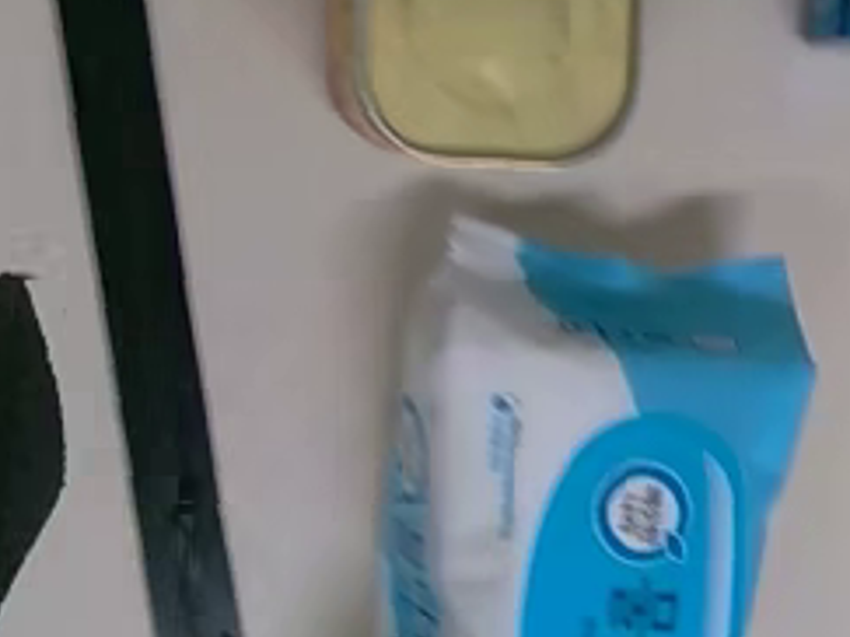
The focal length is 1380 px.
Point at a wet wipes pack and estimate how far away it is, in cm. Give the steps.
Location: (599, 418)
Edges: (381, 570), (746, 615)
Span in pixels = √((746 − 381)² + (615 − 570)²) = 368 px
Real span ≈ 7.9 cm
Depth = focal length × real span ÷ span in pixels = 1380 × 7.9 ÷ 368 = 29.6 cm
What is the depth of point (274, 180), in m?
0.298
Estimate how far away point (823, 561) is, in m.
0.354
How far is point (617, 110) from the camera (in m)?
0.297
